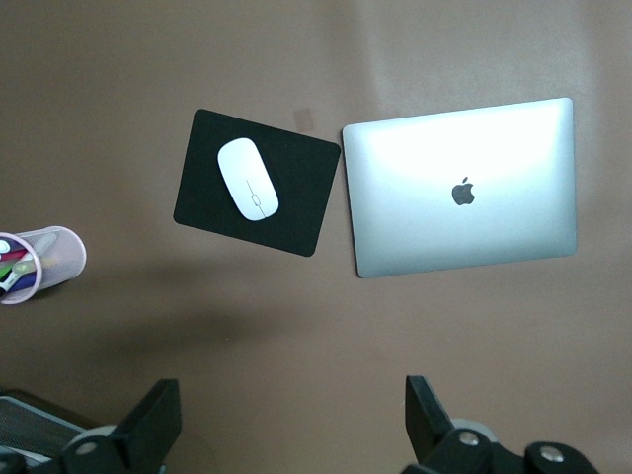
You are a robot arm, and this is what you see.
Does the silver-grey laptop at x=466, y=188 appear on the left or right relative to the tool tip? right
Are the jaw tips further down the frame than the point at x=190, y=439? no
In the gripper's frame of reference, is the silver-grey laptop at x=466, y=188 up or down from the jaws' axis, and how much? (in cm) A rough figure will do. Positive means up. 10
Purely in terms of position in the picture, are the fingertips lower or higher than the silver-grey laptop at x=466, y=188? lower
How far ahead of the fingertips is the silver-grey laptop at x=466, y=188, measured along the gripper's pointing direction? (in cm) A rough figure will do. 36
